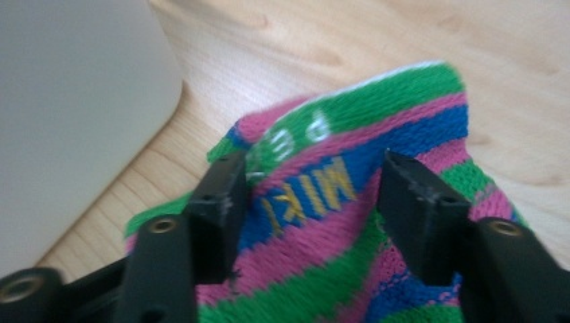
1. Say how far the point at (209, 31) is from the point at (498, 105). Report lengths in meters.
The distance is about 0.165m.
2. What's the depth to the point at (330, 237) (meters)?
About 0.094m from the camera.
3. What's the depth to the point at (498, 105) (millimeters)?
Roughly 148mm.
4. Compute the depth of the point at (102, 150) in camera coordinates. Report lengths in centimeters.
12.2cm, roughly.
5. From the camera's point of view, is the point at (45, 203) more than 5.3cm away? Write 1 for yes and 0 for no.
1
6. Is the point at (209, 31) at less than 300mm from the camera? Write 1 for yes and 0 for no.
1
